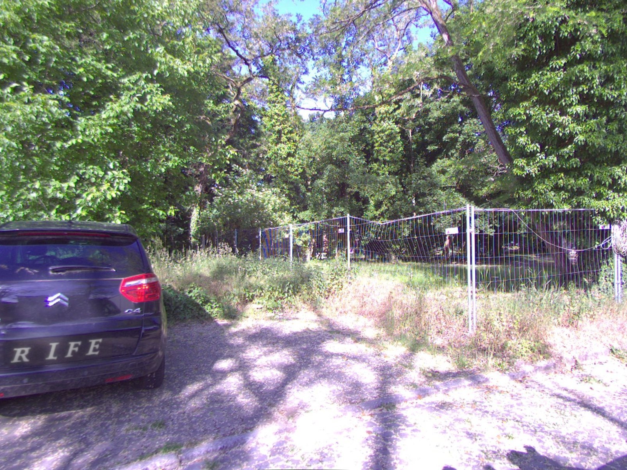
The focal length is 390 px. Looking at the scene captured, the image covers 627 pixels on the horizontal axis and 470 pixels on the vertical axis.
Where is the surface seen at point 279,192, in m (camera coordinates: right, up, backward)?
(-2.25, 2.70, -25.49)

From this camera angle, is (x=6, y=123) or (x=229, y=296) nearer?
(x=229, y=296)

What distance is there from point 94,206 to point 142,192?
236 centimetres

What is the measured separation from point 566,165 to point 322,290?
5209 millimetres

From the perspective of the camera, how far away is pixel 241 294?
7972mm

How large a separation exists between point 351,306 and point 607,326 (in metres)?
4.19

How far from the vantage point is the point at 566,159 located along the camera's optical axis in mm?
7055

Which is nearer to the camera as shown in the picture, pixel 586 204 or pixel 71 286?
pixel 71 286

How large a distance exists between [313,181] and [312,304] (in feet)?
54.7

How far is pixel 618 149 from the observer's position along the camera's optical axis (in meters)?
6.70

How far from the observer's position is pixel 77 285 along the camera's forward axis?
3.13m

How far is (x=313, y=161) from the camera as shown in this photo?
26167 millimetres

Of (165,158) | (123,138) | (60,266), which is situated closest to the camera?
(60,266)

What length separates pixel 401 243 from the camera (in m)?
31.8

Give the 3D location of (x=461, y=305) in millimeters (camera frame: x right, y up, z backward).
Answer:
(2591, -1183, -6833)

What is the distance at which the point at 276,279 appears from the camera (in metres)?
8.07

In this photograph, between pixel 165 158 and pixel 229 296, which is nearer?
pixel 229 296

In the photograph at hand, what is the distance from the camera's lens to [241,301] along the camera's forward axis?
7929 millimetres

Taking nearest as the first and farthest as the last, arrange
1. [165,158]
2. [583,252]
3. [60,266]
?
[60,266] → [583,252] → [165,158]

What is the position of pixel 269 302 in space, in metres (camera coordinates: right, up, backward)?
(-0.92, -1.34, -7.88)

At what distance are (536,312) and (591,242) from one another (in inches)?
122

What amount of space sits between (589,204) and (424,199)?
17.7m

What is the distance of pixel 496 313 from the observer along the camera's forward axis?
558 centimetres
